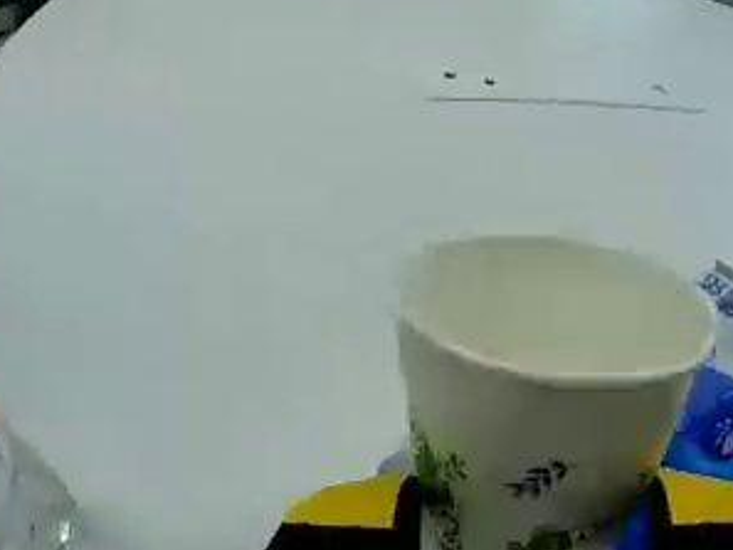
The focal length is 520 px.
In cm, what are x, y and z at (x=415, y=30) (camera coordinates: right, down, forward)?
(3.7, -23.7, 47.0)

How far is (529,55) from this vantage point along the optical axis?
0.45 metres

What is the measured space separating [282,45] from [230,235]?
0.798 feet

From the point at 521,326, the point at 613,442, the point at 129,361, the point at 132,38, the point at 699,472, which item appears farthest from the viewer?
the point at 132,38

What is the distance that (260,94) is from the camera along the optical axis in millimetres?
360

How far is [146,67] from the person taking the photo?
38.9cm

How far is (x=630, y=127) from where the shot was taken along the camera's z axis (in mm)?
371

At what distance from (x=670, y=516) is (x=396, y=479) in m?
0.05

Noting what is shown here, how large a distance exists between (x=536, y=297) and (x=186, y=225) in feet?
0.69

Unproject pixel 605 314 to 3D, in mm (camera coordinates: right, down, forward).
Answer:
(46, 8, 93)

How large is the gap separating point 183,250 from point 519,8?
1.703 feet

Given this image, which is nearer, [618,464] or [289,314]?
[618,464]

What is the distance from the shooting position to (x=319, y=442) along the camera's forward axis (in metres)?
0.19

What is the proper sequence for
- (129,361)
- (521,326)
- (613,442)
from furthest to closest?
1. (129,361)
2. (521,326)
3. (613,442)

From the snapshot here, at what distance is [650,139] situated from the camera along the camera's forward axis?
36.0cm

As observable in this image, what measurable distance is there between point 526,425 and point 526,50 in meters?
0.47

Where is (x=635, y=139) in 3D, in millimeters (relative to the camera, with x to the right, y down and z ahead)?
(206, -108, 357)

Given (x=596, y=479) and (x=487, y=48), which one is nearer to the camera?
(x=596, y=479)

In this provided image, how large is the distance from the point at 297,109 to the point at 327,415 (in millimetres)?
226

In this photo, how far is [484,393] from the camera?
0.249 ft

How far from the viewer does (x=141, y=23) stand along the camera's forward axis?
46.3cm

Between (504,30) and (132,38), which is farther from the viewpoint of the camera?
(504,30)

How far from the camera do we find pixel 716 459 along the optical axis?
15.5cm
